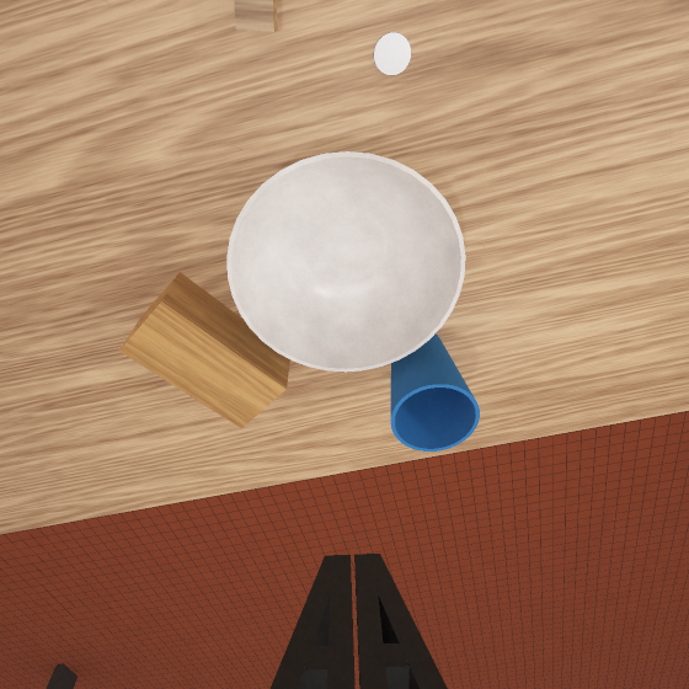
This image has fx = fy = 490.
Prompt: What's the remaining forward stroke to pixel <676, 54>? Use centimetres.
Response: approximately 29.6 centimetres

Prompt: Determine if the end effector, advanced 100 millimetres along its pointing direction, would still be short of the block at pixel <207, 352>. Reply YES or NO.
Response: YES

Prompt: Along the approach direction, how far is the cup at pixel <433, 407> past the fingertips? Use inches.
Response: approximately 12.1 inches

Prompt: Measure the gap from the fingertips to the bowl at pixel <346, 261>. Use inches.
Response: approximately 12.8 inches

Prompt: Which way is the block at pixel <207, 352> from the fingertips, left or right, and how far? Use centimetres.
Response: left by 10.4 centimetres

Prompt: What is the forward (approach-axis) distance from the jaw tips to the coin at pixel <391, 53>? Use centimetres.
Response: approximately 29.1 centimetres

